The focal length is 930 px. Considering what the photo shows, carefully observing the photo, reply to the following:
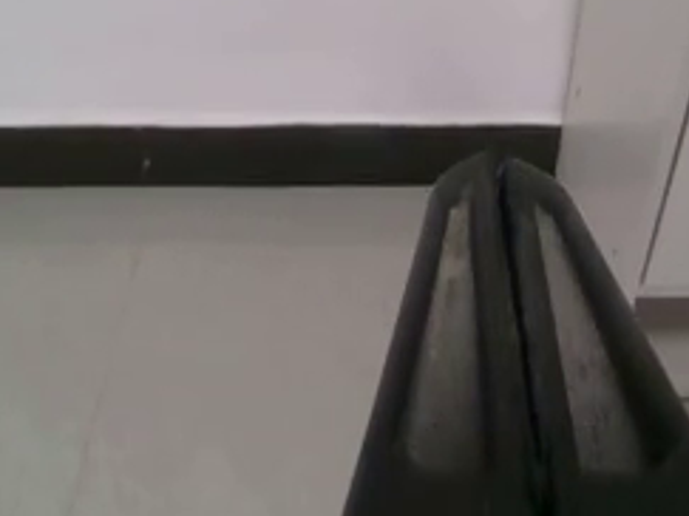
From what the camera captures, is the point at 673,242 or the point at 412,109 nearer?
the point at 673,242

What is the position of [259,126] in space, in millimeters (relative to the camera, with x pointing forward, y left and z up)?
(918, 84, 130)

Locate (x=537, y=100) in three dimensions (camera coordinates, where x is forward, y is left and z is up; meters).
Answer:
(0.900, -0.189, 0.156)

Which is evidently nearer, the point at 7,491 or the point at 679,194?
the point at 679,194

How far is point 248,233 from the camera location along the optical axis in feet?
3.06

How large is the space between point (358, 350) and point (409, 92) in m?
0.26

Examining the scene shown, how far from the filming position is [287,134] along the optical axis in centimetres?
92.2

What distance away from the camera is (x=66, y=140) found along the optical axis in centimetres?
92.7

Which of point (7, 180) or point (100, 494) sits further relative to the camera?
point (7, 180)

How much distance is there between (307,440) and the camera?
31.15 inches

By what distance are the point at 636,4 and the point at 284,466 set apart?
45.8 centimetres

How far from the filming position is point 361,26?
848 mm

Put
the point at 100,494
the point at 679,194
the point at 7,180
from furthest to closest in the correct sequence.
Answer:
the point at 7,180
the point at 100,494
the point at 679,194

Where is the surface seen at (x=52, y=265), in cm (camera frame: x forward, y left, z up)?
(91.5, 28.1, -0.6)

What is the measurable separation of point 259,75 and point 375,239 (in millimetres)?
195

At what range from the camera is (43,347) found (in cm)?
85.6

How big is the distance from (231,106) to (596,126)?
0.35 metres

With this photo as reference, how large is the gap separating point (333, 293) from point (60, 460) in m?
0.28

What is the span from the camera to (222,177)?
3.133ft

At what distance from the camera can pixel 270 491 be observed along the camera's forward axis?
0.76 metres

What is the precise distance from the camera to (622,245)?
0.69 meters

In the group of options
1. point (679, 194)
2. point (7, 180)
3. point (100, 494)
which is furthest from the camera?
point (7, 180)

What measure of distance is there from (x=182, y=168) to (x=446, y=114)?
0.27 meters
